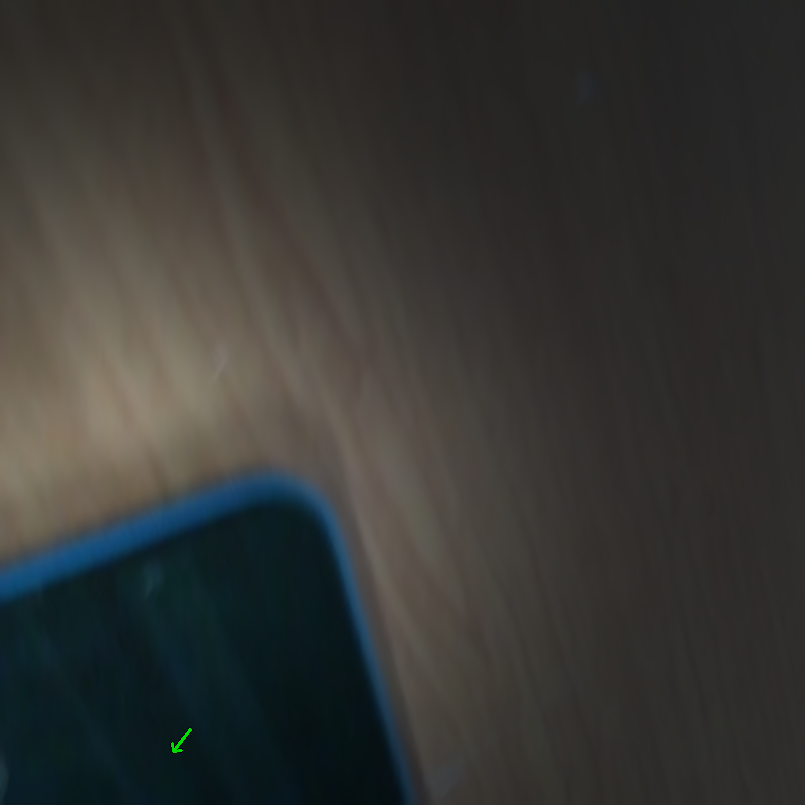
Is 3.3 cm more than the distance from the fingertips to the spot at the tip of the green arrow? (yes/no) No.
